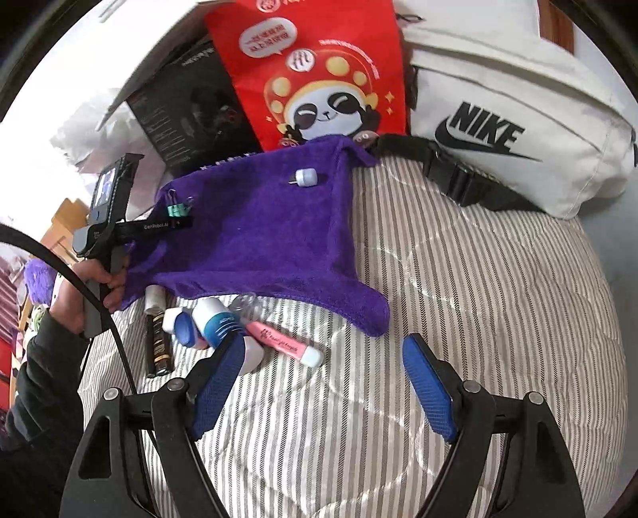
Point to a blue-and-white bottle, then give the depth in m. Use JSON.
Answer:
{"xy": [217, 323], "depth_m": 0.196}

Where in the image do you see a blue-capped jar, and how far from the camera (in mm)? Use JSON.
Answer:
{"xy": [183, 330], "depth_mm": 202}

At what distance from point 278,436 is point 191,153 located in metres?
0.449

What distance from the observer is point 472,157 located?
0.241m

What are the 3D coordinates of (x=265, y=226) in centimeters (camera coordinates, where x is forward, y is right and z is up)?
(28.5, -7.0, 5.3)

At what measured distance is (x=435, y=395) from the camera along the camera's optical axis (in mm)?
73

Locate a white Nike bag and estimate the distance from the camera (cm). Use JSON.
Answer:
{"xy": [499, 118], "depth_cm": 17.8}

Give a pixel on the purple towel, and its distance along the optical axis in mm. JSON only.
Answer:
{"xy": [258, 231], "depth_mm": 283}

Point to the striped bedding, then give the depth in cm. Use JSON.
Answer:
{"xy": [478, 318], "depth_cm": 17.8}

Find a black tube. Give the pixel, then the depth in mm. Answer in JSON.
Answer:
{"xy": [159, 347], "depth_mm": 225}

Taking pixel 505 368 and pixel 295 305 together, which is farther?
pixel 295 305

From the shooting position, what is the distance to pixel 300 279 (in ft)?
0.645

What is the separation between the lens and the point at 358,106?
0.906 feet

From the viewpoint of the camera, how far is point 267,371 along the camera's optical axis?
199 millimetres

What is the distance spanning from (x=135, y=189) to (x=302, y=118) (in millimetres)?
351

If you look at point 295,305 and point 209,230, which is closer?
point 295,305

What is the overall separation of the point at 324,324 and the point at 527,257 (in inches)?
8.67

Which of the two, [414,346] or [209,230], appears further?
[209,230]

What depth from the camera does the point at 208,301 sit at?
21.4 cm

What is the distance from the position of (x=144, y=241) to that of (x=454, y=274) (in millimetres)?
431

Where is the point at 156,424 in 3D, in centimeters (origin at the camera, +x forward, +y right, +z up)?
(4.9, -4.9, -4.5)

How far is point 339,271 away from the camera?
7.63 inches

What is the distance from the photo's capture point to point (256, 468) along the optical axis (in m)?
0.151
